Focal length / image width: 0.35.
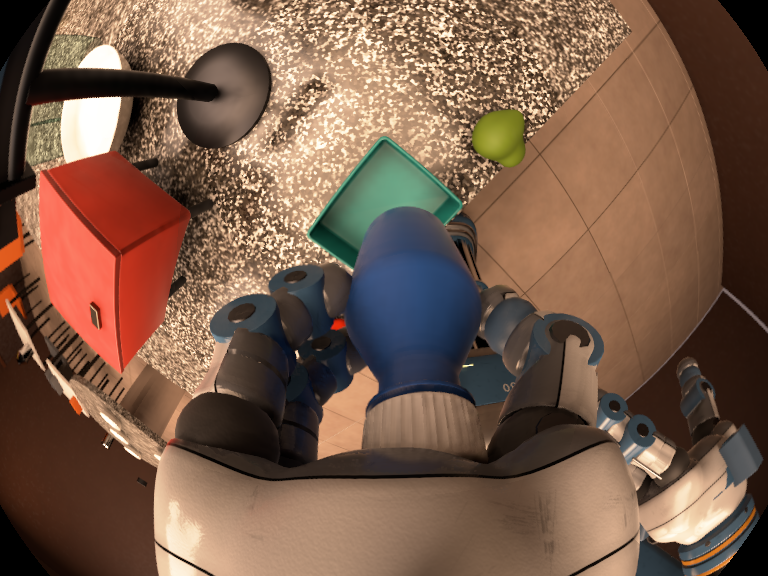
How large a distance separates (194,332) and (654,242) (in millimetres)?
2718

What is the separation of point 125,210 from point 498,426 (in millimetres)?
363

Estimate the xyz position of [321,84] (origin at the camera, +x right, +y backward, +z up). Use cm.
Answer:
(-8.3, -27.5, 27.1)

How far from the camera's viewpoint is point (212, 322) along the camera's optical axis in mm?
69

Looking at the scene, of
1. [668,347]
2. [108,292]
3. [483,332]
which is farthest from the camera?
[668,347]

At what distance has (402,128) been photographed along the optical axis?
309 millimetres

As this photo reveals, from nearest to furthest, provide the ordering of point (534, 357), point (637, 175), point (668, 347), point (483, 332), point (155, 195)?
1. point (534, 357)
2. point (483, 332)
3. point (155, 195)
4. point (637, 175)
5. point (668, 347)

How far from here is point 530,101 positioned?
276mm

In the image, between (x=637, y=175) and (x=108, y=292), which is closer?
(x=108, y=292)

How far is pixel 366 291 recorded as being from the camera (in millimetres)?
89

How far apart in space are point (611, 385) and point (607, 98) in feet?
9.681

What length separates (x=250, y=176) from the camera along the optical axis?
33.7cm

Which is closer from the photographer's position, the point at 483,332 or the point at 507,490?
the point at 507,490

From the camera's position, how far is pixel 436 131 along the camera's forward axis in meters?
0.310

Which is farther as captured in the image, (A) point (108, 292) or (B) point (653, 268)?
(B) point (653, 268)

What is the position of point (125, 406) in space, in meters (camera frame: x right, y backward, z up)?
(-1.924, -1.159, -0.882)

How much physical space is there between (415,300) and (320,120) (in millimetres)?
333

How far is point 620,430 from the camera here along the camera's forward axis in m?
0.091

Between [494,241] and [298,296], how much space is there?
1438mm

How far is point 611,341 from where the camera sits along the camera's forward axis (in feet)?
5.867

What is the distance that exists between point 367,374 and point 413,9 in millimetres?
1944

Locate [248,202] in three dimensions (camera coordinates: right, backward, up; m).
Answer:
(-0.208, -0.357, 0.131)

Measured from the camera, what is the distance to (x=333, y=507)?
0.080 feet
